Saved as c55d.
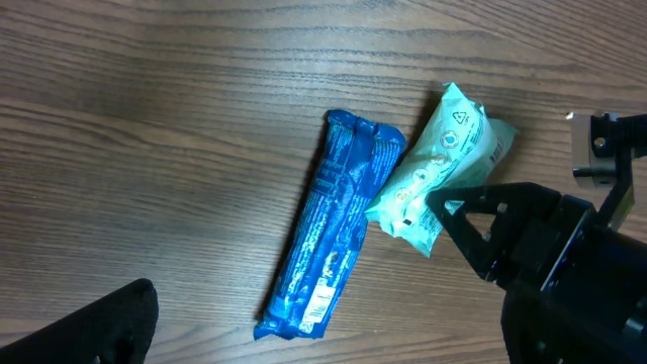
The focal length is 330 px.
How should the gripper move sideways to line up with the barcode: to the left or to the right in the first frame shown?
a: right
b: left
a
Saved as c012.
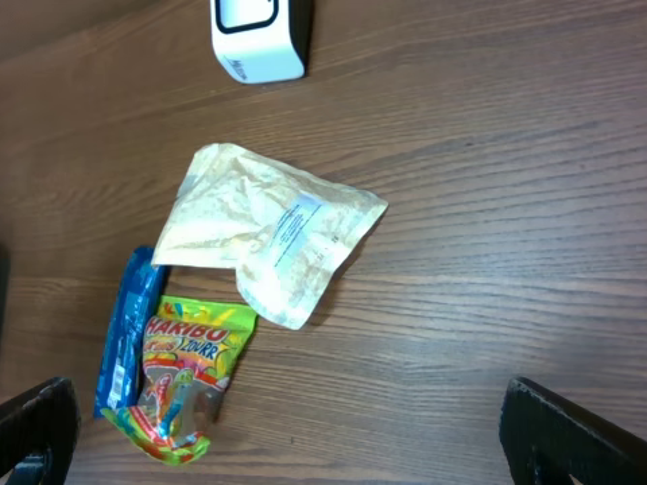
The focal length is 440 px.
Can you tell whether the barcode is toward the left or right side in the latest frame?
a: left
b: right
a
